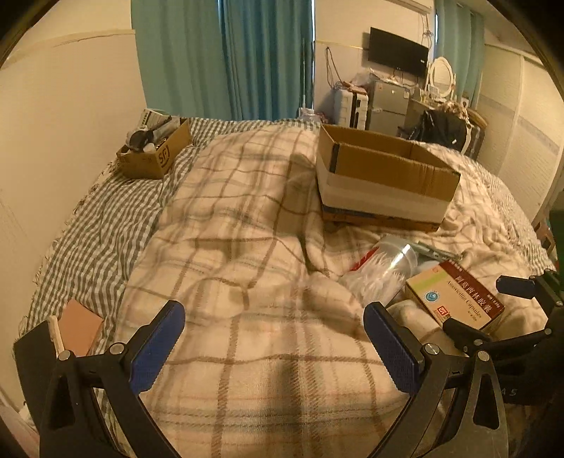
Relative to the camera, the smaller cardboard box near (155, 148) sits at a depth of 19 inches.
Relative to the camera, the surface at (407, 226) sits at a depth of 11 inches.
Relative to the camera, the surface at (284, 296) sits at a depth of 7 inches.
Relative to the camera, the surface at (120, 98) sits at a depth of 20 inches.
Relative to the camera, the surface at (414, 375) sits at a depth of 2 inches.
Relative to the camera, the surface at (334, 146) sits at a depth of 9 inches.
